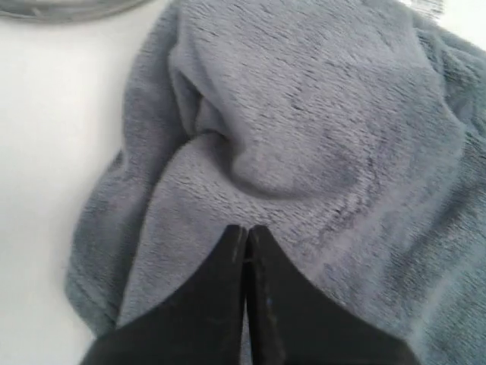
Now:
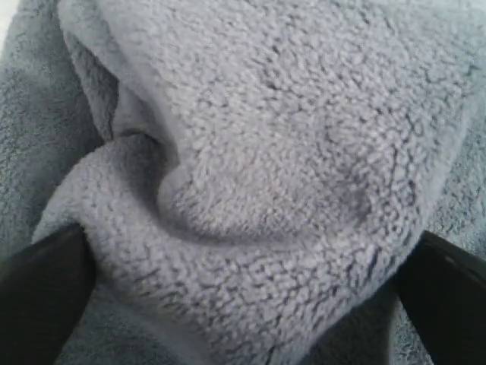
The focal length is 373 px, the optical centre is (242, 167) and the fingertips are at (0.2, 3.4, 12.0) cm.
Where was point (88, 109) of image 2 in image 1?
[179, 116]
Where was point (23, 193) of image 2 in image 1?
[147, 165]
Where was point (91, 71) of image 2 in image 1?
[185, 92]
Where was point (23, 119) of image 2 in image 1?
[143, 120]
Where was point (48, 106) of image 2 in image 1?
[157, 113]
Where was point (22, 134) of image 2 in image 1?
[143, 129]
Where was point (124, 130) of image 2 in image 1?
[203, 129]
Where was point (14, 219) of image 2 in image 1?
[142, 180]
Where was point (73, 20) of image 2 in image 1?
[183, 64]
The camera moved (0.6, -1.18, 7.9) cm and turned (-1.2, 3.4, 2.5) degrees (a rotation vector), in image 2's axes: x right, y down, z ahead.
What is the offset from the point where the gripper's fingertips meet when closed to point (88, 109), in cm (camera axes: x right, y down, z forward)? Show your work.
In image 1: (179, 116)
Lens distortion: small
Without the rotation = (179, 116) rotated by (1.2, -3.4, -2.5) degrees = (153, 111)
Parallax in x = 153 - 88 = 65 px
Pixels from centre = 153 - 242 = -89 px
Depth = (focal length * move right - pixels from centre * move ahead) / parallax = (373 * 0.6 - (-89) * 7.9) / 65 = (223.8 - (-703.1)) / 65 = 926.9 / 65 = 14.3 cm
Right of the camera = (x - centre x) * depth / focal length = (88 - 242) * 14.3 / 373 = -5.9 cm
Down from the camera = (y - centre y) * depth / focal length = (109 - 167) * 14.3 / 373 = -2.2 cm
Offset = (right, down, depth) - fingertips = (-5.9, -2.2, 14.3) - (0.2, 3.4, 12.0) = (-6.1, -5.6, 2.3) cm
Between the fingers? no
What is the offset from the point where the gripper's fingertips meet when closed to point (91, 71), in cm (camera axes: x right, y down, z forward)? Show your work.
In image 1: (185, 92)
Lens distortion: small
Without the rotation = (185, 92) rotated by (1.2, -3.4, -2.5) degrees = (158, 86)
Parallax in x = 158 - 91 = 67 px
Pixels from centre = 158 - 242 = -84 px
Depth = (focal length * move right - pixels from centre * move ahead) / parallax = (373 * 0.6 - (-84) * 7.9) / 67 = (223.8 - (-663.6)) / 67 = 887.4 / 67 = 13.2 cm
Right of the camera = (x - centre x) * depth / focal length = (91 - 242) * 13.2 / 373 = -5.3 cm
Down from the camera = (y - centre y) * depth / focal length = (71 - 167) * 13.2 / 373 = -3.4 cm
Offset = (right, down, depth) - fingertips = (-5.3, -3.4, 13.2) - (0.2, 3.4, 12.0) = (-5.5, -6.8, 1.2) cm
Between the fingers? no
